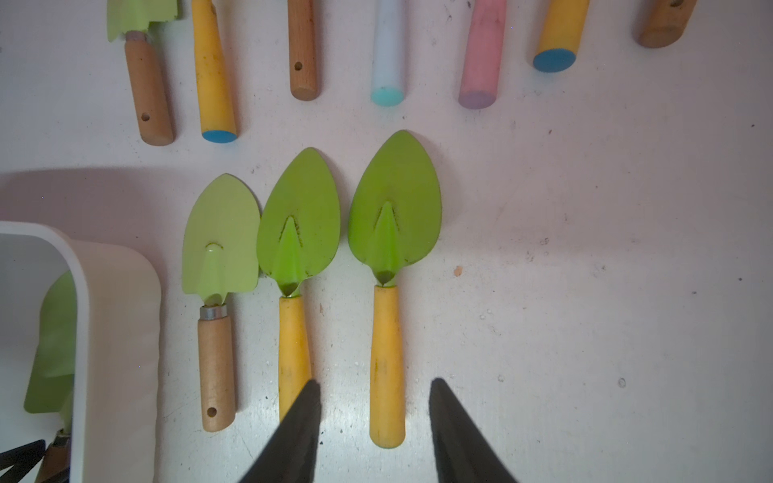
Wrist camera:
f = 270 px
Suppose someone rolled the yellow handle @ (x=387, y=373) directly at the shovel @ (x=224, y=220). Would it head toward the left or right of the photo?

left

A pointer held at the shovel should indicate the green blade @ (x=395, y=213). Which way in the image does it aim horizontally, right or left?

right

